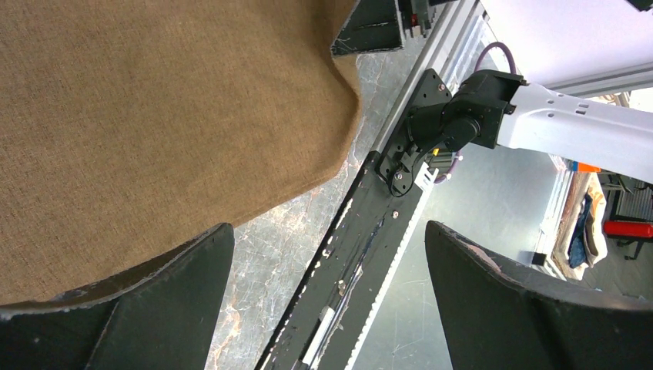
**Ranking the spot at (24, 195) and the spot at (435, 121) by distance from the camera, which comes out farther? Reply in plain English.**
Of the spot at (24, 195) and the spot at (435, 121), the one sitting further away is the spot at (435, 121).

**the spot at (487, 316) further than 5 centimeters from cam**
yep

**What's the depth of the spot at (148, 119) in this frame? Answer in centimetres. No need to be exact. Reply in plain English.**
The camera is separated from the spot at (148, 119) by 30 centimeters.

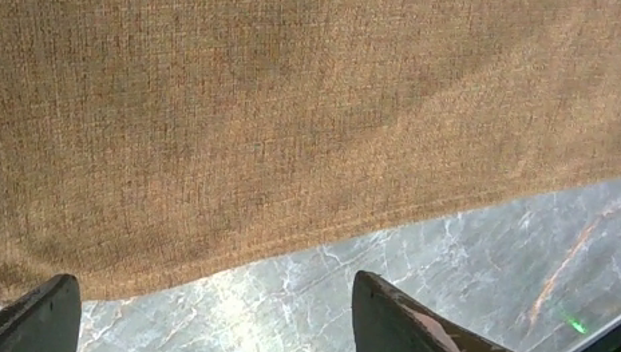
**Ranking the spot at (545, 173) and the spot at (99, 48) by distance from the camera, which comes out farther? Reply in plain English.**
Of the spot at (545, 173) and the spot at (99, 48), the one sitting further away is the spot at (545, 173).

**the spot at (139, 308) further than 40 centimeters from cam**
nope

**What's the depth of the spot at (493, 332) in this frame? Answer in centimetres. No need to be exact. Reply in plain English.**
The camera is separated from the spot at (493, 332) by 36 centimeters.

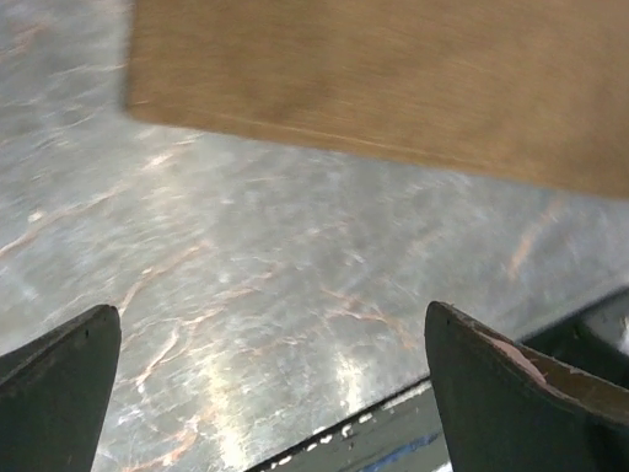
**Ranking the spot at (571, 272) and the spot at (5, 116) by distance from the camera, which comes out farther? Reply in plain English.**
Of the spot at (571, 272) and the spot at (5, 116), the one sitting further away is the spot at (571, 272).

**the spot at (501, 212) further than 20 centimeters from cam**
yep

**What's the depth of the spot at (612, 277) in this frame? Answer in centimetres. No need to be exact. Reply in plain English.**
The camera is separated from the spot at (612, 277) by 50 centimeters.

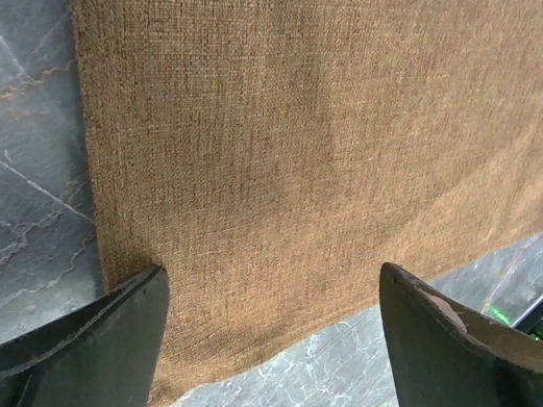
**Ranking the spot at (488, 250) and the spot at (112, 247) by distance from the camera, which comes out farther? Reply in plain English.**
Of the spot at (488, 250) and the spot at (112, 247), the one sitting further away is the spot at (488, 250).

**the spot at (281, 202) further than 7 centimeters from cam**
yep

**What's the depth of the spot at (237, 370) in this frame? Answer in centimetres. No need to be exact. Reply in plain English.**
The camera is separated from the spot at (237, 370) by 19 centimeters.

